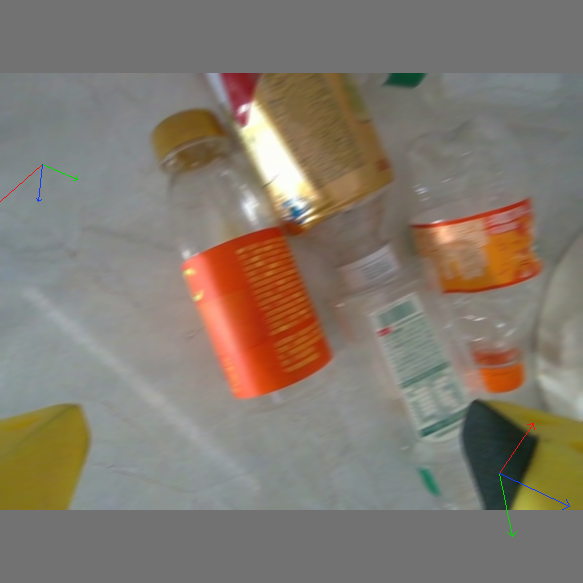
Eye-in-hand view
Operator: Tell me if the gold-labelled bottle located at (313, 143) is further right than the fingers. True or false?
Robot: True
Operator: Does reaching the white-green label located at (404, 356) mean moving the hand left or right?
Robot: Right
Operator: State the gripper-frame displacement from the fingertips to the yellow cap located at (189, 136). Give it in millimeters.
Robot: Left by 44 mm; up by 53 mm; forward by 141 mm
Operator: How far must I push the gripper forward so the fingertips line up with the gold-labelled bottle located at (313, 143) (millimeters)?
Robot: ~115 mm
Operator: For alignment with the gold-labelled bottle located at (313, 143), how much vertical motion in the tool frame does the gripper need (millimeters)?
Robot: Up by 52 mm
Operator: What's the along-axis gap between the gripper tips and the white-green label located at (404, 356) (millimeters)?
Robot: ~84 mm
